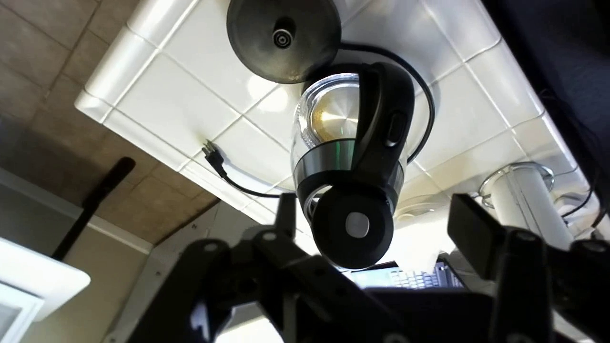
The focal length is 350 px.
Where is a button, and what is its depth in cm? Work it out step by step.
Pixel: (397, 127)
Edges: (393, 146), (400, 111)
Size in the image = √((400 - 393)² + (146 - 111)²) = 36 px
True size ≈ 3.7 cm
Depth = focal length · true size / size in the image = 350 · 3.7 / 36 = 36.0 cm
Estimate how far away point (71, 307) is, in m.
2.093
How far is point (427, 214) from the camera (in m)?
0.685
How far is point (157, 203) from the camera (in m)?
2.280
